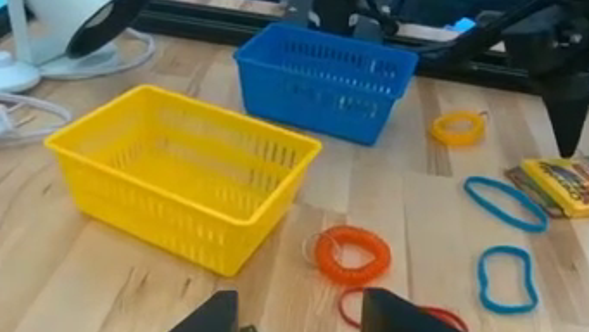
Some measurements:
Prompt: What's the range from the camera to point (280, 52)? Report lengths in m.
Response: 0.598 m.

Prompt: Depth estimate for point (189, 230), please. Report lengths in m.
Response: 0.334 m.

Prompt: From where the camera sits, does point (44, 40) lie nearer than point (211, 159)?
Response: No.

Prompt: Report the depth value at point (145, 234). Report lengths in m.
Response: 0.357 m.

Prompt: Along the camera's depth axis, how much farther is point (486, 87) than point (82, 312)? Report lengths in m.
Response: 0.360 m.

